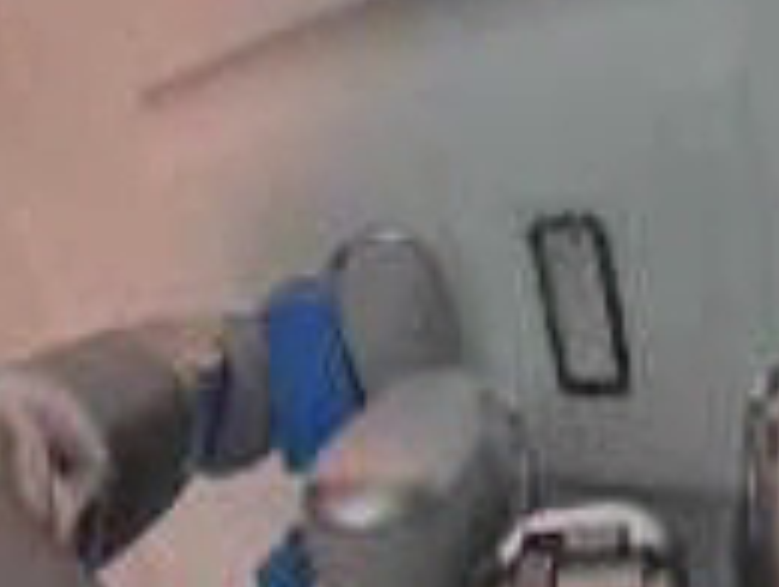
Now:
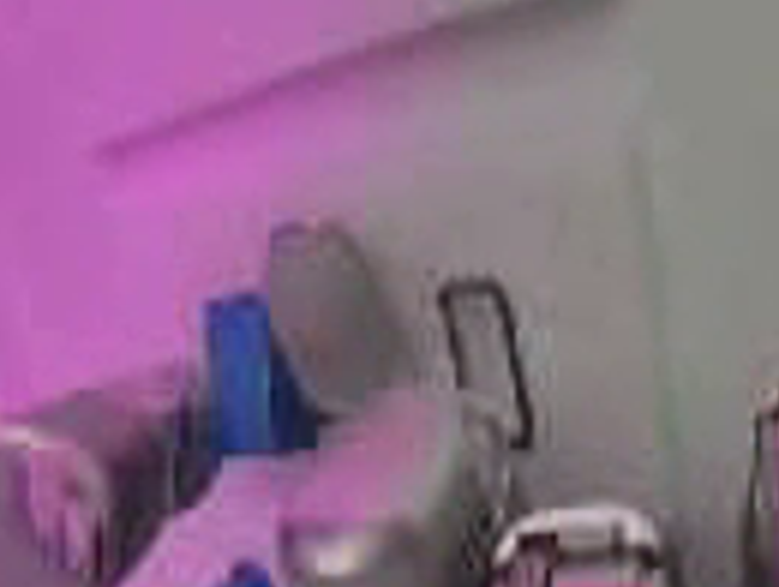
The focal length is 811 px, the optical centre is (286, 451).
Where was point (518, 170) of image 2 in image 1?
[613, 95]
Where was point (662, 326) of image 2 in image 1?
[766, 259]
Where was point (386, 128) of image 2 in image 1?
[465, 54]
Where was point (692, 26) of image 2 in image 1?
out of view
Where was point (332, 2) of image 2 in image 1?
out of view
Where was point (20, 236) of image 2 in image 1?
[53, 193]
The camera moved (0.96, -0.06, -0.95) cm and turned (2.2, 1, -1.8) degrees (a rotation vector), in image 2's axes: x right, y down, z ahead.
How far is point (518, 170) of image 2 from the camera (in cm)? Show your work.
Match in image 1: (613, 95)
Lens distortion: too large to triangulate
Depth ≈ 11.0 cm
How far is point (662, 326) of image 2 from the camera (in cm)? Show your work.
Match in image 1: (766, 259)
Lens distortion: too large to triangulate
Depth ≈ 10.8 cm
